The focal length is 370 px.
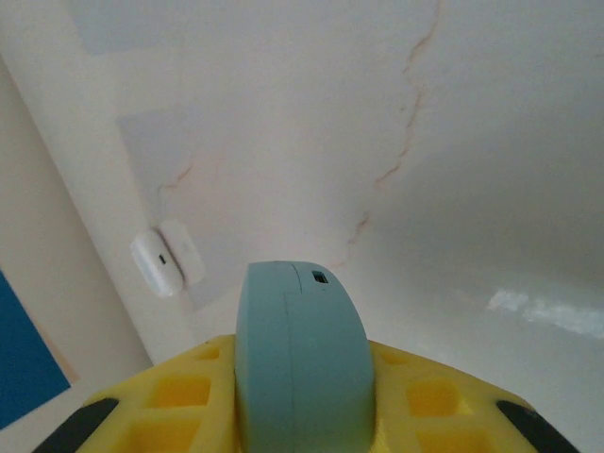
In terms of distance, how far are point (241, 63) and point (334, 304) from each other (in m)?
0.103

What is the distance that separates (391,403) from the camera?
6.7 centimetres

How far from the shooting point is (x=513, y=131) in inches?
3.20

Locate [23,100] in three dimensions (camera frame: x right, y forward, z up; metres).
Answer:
(-0.434, 0.576, 0.196)

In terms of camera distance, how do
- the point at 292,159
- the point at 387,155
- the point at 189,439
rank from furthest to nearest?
1. the point at 292,159
2. the point at 387,155
3. the point at 189,439

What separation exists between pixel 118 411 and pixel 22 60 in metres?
0.533

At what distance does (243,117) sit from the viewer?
154 millimetres

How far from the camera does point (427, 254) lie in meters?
0.113

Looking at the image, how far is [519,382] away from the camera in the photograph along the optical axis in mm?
107

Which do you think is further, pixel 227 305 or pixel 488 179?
pixel 227 305

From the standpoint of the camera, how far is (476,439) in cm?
5.7

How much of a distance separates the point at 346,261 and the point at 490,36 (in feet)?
0.289

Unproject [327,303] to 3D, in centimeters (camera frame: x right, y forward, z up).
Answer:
(0.6, 8.2, -1.7)

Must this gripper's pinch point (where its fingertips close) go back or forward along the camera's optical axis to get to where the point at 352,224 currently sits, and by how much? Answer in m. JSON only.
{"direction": "forward", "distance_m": 0.038}

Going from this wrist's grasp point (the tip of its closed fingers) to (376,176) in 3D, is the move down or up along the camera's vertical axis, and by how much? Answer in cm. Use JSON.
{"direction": "up", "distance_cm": 4.9}

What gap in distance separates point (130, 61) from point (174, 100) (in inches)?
1.90

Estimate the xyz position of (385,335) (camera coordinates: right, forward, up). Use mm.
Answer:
(34, 144, -43)

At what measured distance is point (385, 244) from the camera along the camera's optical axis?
0.408 ft

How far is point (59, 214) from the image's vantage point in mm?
620

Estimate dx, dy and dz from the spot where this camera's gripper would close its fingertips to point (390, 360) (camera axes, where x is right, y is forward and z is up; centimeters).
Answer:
(1.8, -1.3, 0.5)

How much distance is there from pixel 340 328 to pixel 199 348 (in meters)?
0.033

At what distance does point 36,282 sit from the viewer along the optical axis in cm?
60.6

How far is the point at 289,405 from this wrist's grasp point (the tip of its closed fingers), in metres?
0.027

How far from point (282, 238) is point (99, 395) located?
0.365ft

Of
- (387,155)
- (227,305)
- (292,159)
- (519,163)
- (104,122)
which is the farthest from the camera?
(104,122)

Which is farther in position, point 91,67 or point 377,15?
point 91,67

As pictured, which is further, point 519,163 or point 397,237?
point 397,237
